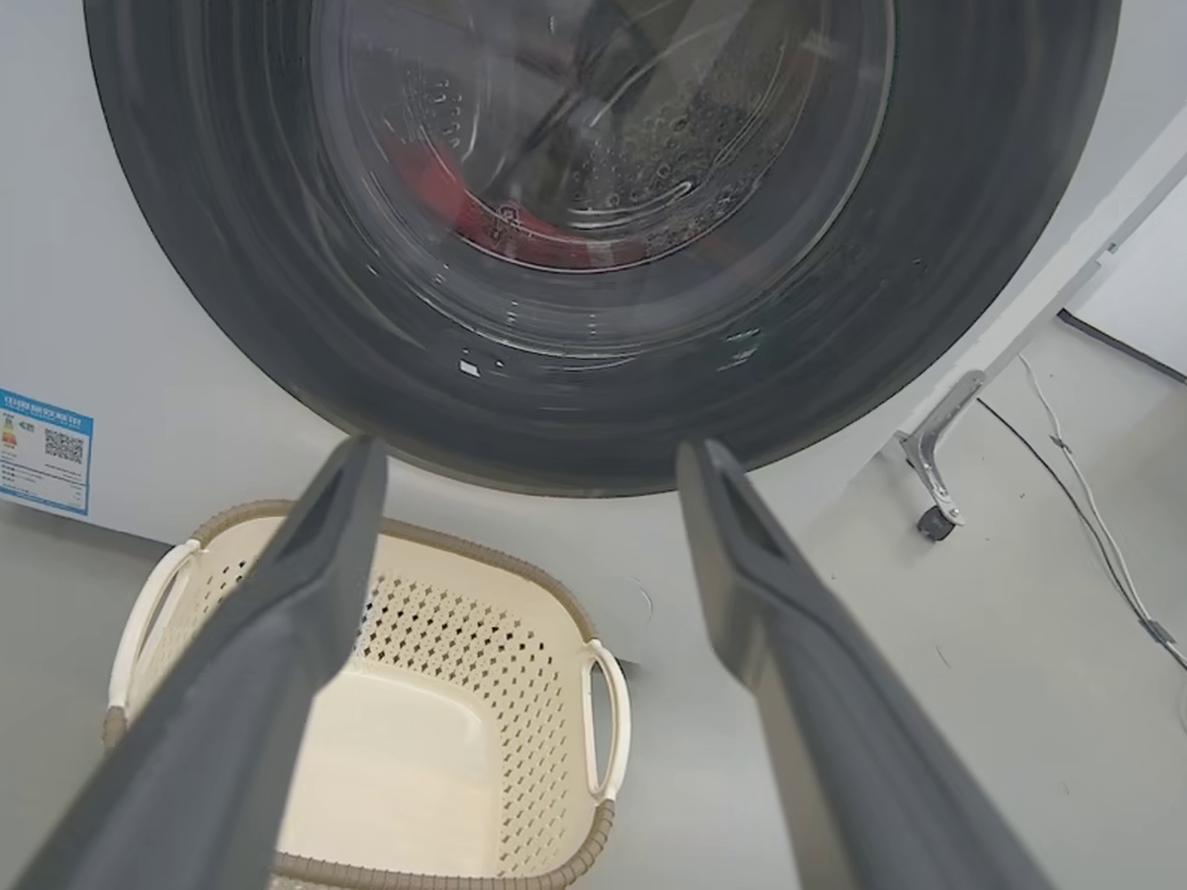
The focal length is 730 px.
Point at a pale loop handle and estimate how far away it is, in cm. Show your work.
Pixel: (182, 551)
Edge pixels: (109, 704), (180, 544)
Size in pixels = sqrt((180 - 109)^2 + (704 - 544)^2) = 175 px
Physical size: about 8.8 cm
Depth = focal length * physical size / size in pixels = 730 * 8.8 / 175 = 36.7 cm
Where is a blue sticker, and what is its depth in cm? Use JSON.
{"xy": [44, 436], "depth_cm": 47.5}
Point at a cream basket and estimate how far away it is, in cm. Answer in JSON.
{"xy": [456, 798], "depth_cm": 50.1}
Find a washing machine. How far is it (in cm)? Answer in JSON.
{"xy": [342, 18], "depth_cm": 35.6}
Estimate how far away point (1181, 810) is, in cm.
85.8
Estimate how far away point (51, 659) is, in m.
0.47
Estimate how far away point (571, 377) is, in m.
0.42
